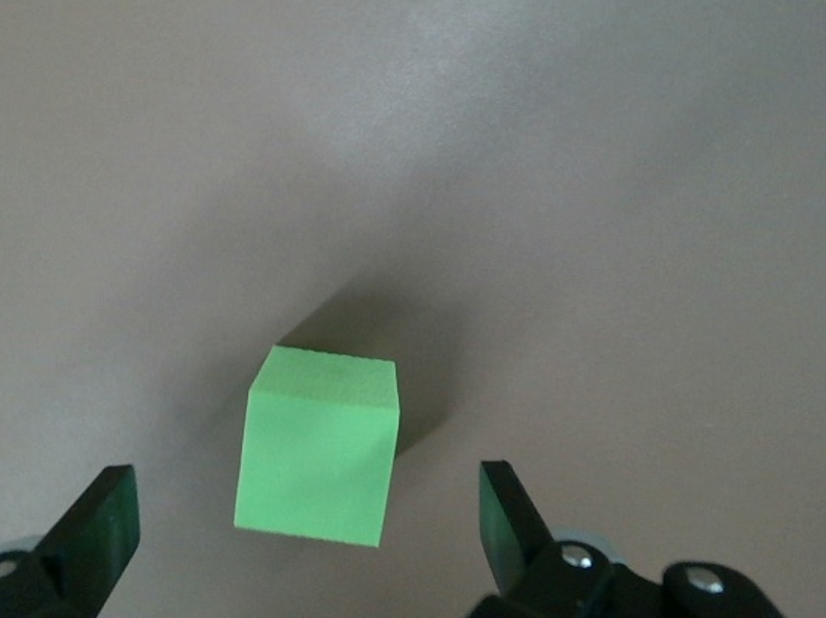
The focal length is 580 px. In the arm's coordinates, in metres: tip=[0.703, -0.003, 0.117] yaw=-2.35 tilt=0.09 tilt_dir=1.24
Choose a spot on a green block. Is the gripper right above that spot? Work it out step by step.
Green block: at (322, 411)
Spot straight below the gripper: (343, 342)
Error right in the image ≈ -0.004 m
Error up in the image ≈ -0.013 m
Image right, in the arm's axes = (cos(yaw), sin(yaw)) = (cos(-2.35), sin(-2.35)) = (-0.703, -0.711)
Image up, in the arm's axes = (-sin(yaw), cos(yaw)) = (0.711, -0.703)
Move = error right × image right + error up × image up = -0.004 × (-0.703, -0.711) + (-0.013) × (0.711, -0.703) = (-0.006, 0.012) m
Target = tip + move = (0.703, -0.003) + (-0.006, 0.012) = (0.697, 0.009) m
Distance to move = √((-0.006)² + 0.012²) = 0.013 m
Lined up (within 0.02 m)? 0.013 < 0.02, so yes
